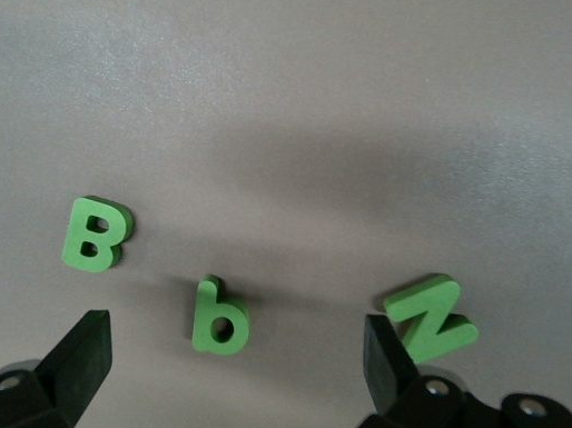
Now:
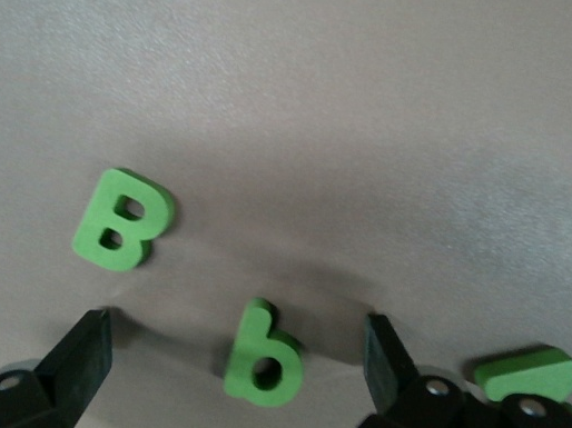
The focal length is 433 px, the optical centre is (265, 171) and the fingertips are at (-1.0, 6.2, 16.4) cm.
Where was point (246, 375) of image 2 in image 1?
[207, 333]
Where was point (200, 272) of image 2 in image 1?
[161, 262]
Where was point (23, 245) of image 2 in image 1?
[28, 264]
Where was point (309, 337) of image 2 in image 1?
[251, 296]
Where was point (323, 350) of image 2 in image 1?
[263, 305]
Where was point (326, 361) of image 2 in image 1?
[267, 313]
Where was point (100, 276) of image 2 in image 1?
[87, 277]
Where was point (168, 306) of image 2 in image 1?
[142, 291]
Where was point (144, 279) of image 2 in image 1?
[120, 274]
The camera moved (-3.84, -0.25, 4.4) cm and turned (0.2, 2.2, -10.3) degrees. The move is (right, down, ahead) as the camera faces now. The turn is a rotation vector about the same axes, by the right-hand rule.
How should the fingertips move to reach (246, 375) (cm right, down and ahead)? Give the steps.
In image 1: (207, 333)
Lens distortion: small
Corrected for the turn = (207, 333) rotated by (-0.2, -2.2, 10.3) degrees = (161, 321)
Parallax in x = 161 − 246 = -85 px
Pixels from centre = 161 − 265 = -104 px
Depth = (focal length × move right − pixels from centre × move ahead) ÷ parallax = (433 × (-3.84) − (-104) × 4.4) ÷ (-85) = (-1662.72 − (-457.6)) ÷ (-85) = -1205.12 ÷ (-85) = 14.2 cm
Right of the camera = (x − centre x) × depth ÷ focal length = (246 − 265) × 14.2 ÷ 433 = -0.6 cm
Down from the camera = (y − centre y) × depth ÷ focal length = (375 − 171) × 14.2 ÷ 433 = 6.7 cm
From the fingertips = (right, down, depth) − fingertips = (-0.6, 6.7, 14.2) − (-1.0, 6.2, 16.4) = (0.4, 0.5, -2.2) cm
If I closed now, would that point be between the fingertips? yes
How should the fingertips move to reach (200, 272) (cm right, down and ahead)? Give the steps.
In image 1: (161, 262)
Lens distortion: small
Corrected for the turn = (161, 262) rotated by (-0.2, -2.2, 10.3) degrees = (128, 243)
Parallax in x = 128 − 200 = -72 px
Pixels from centre = 128 − 265 = -137 px
Depth = (focal length × move right − pixels from centre × move ahead) ÷ parallax = (433 × (-3.84) − (-137) × 4.4) ÷ (-72) = (-1662.72 − (-602.8)) ÷ (-72) = -1059.92 ÷ (-72) = 14.7 cm
Right of the camera = (x − centre x) × depth ÷ focal length = (200 − 265) × 14.7 ÷ 433 = -2.2 cm
Down from the camera = (y − centre y) × depth ÷ focal length = (272 − 171) × 14.7 ÷ 433 = 3.4 cm
From the fingertips = (right, down, depth) − fingertips = (-2.2, 3.4, 14.7) − (-1.0, 6.2, 16.4) = (-1.2, -2.8, -1.7) cm
If I closed now, would that point be between the fingertips? no
